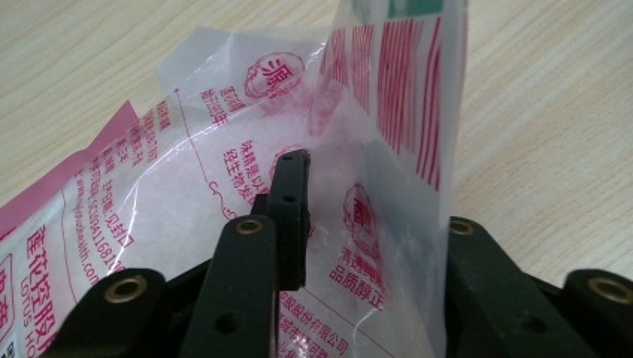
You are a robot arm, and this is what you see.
Query: From the camera's point of view, which is nearer: the plastic seasoning packet located at (247, 170) or point (102, 88)?
Result: The plastic seasoning packet located at (247, 170).
Query: how far away is point (569, 263) from the camera in this shot
Result: 10.1cm.
Query: How far away from the viewer does point (282, 212) sit?
Result: 8.0cm.
Query: Is it point (48, 75) or point (602, 228) that's farther from the camera?
Result: Point (48, 75).
Query: camera to point (330, 269) distance pls
Result: 9.8cm.
Query: Let me know the depth of point (496, 196).
Result: 11.1cm.
